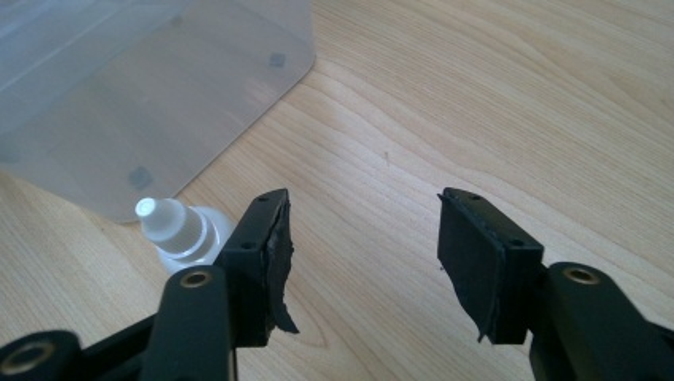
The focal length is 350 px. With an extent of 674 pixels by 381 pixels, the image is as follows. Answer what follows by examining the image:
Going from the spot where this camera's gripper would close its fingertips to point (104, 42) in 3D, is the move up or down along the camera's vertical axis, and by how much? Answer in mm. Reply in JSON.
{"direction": "up", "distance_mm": 59}

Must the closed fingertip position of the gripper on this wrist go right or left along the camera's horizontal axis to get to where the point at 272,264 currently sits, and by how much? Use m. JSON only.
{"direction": "left", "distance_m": 0.023}

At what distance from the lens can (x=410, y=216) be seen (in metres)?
0.19

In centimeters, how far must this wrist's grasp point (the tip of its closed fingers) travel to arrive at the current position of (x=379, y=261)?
7.2

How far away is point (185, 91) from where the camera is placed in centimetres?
16.2

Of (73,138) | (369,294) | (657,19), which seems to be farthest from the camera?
(657,19)

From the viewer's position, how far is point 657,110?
205 millimetres

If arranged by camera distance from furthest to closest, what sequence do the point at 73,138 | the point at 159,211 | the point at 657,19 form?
the point at 657,19
the point at 73,138
the point at 159,211

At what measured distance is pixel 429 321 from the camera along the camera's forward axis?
0.535 ft

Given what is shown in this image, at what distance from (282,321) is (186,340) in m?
0.03

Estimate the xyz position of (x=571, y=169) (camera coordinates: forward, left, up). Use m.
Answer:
(0.192, -0.132, 0.012)

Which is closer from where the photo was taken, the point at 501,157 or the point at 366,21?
the point at 501,157

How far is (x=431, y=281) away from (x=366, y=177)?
0.07m

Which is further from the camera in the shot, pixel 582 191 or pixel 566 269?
pixel 582 191

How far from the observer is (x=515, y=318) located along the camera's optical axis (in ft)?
0.24

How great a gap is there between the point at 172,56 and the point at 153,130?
0.04m

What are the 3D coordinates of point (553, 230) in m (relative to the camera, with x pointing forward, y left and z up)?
(0.178, -0.113, -0.021)

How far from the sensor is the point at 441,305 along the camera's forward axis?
166 mm

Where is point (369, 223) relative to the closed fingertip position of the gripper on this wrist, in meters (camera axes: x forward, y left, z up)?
(0.074, -0.009, -0.011)

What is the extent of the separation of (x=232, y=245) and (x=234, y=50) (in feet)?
0.43

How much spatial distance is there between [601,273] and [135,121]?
170 mm

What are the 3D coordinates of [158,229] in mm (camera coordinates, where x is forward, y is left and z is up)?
(109, 57, -12)

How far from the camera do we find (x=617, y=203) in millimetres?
182

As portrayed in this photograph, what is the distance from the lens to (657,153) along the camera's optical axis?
0.634ft

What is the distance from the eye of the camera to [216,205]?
7.74 inches

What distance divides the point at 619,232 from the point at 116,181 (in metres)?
0.25

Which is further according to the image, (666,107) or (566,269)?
(666,107)
